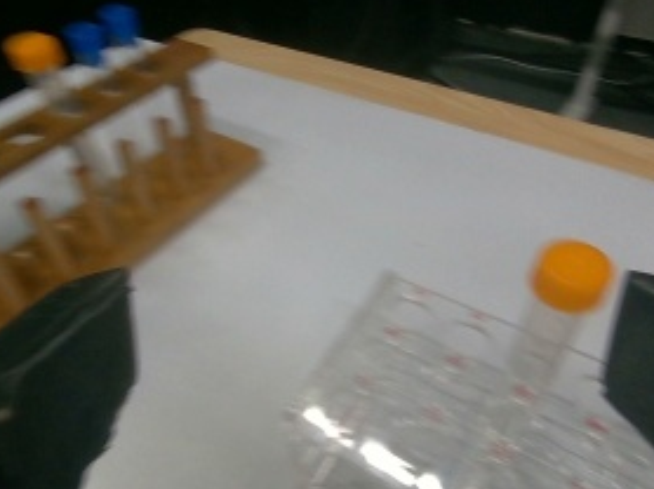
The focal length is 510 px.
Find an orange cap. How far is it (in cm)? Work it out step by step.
Location: (572, 276)
Edges: (555, 307), (587, 244)
Size in pixels = √((587 − 555)² + (307 − 244)²) = 71 px
Physical size ≈ 2.1 cm
Distance = focal length × physical size / size in pixels = 510 × 2.1 / 71 = 15.1 cm
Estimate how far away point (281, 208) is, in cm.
35.8
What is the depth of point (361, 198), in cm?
36.2
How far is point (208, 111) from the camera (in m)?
0.46
